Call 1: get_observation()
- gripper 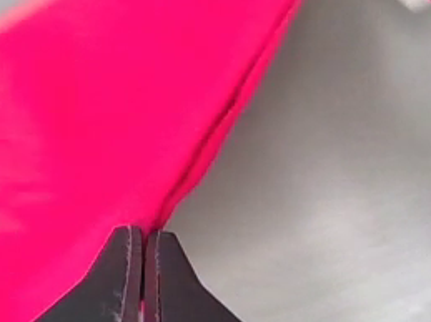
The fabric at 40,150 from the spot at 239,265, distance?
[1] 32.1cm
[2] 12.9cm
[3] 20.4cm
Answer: [2]
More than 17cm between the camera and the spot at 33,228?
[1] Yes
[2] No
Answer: [1]
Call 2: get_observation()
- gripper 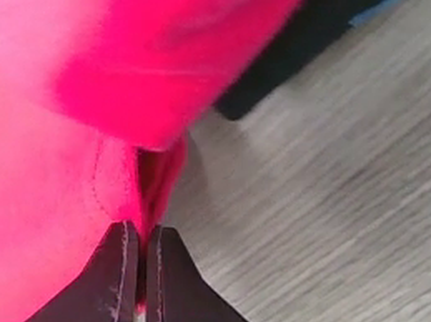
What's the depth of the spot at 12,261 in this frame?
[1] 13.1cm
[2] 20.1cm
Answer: [2]
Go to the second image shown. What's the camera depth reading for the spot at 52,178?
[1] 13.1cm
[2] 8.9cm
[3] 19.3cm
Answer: [3]
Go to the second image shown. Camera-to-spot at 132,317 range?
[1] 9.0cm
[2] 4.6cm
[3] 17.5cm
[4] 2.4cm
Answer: [1]
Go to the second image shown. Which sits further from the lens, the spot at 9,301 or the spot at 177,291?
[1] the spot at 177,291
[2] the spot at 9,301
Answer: [2]
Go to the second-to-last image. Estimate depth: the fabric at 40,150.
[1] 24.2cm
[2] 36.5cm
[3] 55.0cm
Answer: [2]
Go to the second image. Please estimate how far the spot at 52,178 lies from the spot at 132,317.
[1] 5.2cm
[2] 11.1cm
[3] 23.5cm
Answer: [2]
